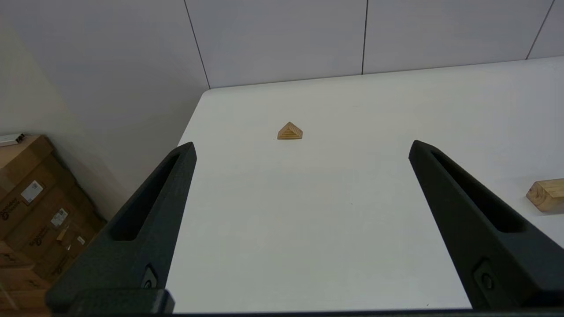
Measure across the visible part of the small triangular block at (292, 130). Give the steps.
Physical size ≈ 4.1 cm
Edges: (280, 130), (301, 130)
Apparent size = 301 - 280 = 21 px
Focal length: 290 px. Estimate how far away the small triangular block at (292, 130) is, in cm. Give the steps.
Distance = focal length × physical size / apparent size = 290 × 4.1 / 21 = 56.6 cm
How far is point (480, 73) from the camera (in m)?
0.68
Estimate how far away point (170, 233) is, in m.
0.09
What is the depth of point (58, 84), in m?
0.76
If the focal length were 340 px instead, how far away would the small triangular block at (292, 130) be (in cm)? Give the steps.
Distance = focal length × physical size / apparent size = 340 × 4.1 / 21 = 66.4 cm
